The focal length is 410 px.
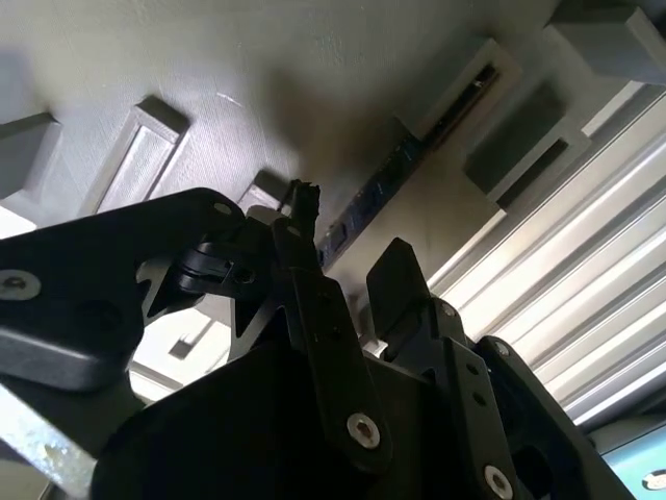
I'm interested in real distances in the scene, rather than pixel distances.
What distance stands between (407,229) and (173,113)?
0.101 metres

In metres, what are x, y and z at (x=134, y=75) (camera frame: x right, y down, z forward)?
(-0.068, -0.060, 0.141)

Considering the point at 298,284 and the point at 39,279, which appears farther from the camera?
the point at 298,284

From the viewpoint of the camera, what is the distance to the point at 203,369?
0.219m

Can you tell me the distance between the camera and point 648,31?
0.107m

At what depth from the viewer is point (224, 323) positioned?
0.195m

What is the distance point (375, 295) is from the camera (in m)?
0.143

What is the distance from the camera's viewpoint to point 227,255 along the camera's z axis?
0.101 m

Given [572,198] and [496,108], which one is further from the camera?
[572,198]

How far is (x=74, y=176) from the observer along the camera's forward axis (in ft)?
0.518

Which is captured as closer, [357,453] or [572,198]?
[357,453]

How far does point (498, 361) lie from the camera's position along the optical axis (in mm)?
106

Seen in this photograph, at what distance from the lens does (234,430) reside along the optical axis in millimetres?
63

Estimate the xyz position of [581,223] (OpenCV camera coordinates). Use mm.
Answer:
(112, -12, 183)

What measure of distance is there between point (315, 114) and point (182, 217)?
0.234 ft

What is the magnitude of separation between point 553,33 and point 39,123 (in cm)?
18.1

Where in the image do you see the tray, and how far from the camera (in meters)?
(209, 63), 0.140 meters

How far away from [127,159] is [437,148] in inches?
4.38
